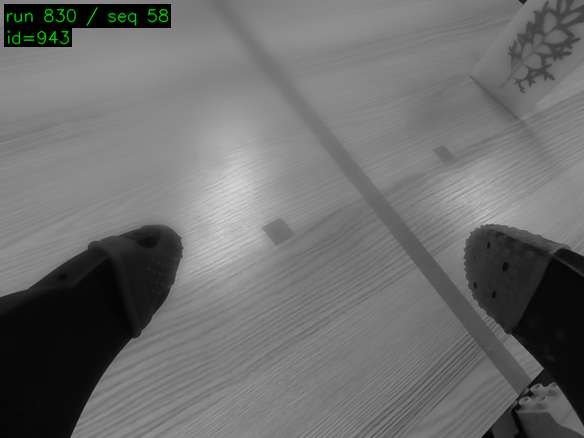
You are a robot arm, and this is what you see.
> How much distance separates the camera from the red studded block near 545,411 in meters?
0.237 meters
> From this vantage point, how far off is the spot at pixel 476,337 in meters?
0.291 meters
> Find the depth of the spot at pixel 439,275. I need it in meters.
0.312 meters
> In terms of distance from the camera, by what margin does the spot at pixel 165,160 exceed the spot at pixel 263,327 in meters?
0.051 meters
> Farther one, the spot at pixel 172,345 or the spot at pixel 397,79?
the spot at pixel 397,79
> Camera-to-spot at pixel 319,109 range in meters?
0.379 meters
